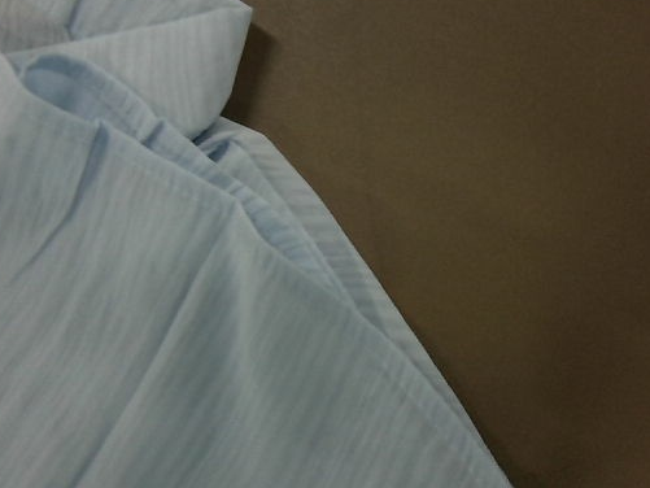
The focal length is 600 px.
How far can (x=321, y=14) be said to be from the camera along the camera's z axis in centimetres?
19.2

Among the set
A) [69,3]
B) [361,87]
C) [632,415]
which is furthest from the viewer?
[69,3]

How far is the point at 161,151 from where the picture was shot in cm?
19.1

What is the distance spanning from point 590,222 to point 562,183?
14mm

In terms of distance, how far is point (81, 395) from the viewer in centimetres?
19.4

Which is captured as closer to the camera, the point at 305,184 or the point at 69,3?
the point at 305,184

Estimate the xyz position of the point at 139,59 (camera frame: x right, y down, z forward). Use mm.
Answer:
(-62, -61, 198)

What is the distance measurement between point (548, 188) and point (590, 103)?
0.091ft

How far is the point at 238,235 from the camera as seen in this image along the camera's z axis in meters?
0.19

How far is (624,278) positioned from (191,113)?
138 mm

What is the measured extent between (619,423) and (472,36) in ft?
0.39

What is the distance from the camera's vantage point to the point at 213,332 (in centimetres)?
18.8

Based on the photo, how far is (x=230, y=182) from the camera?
188 millimetres

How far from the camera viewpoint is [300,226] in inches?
7.34

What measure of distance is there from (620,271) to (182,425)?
0.14 metres

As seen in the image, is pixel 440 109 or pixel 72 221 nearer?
pixel 440 109

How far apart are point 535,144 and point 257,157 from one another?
0.08 m

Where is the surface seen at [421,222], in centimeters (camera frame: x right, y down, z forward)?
(2.9, -0.7, 18.1)

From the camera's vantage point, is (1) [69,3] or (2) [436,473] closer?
(2) [436,473]

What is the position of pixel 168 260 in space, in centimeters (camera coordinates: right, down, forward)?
(-4.9, 0.5, 19.0)

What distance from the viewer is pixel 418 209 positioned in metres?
0.18

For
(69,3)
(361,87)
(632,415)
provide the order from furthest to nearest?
(69,3) > (361,87) > (632,415)

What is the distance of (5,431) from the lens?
0.20 m
